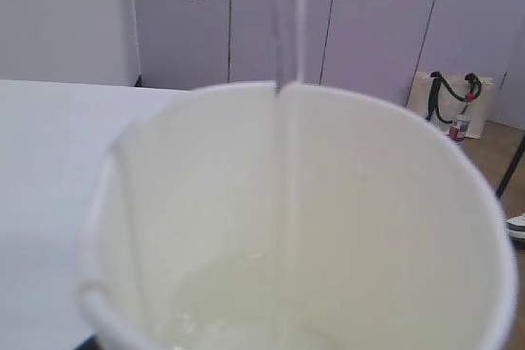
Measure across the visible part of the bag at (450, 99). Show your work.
Physical size: about 32.1 cm
Edge pixels: (411, 89), (488, 110)
Size in pixels = sqrt((488 - 411)^2 + (110 - 89)^2) = 80 px
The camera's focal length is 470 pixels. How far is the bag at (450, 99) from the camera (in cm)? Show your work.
Distance = focal length * physical size / size in pixels = 470 * 32.1 / 80 = 188.6 cm
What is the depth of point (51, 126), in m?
0.396
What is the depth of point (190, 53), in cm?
164.2
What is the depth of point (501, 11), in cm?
164.3
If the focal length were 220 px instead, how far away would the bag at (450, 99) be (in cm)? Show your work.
Distance = focal length * physical size / size in pixels = 220 * 32.1 / 80 = 88.3 cm
